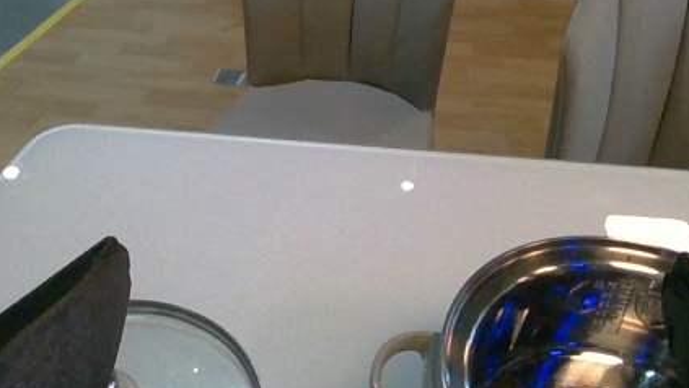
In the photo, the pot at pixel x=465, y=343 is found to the right of the gripper.
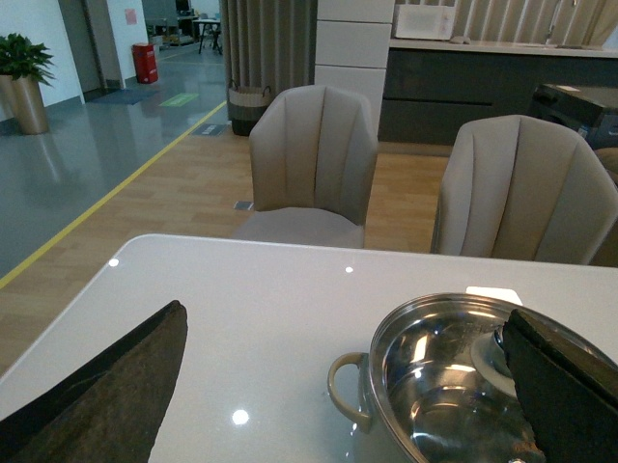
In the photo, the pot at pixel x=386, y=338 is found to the right of the gripper.
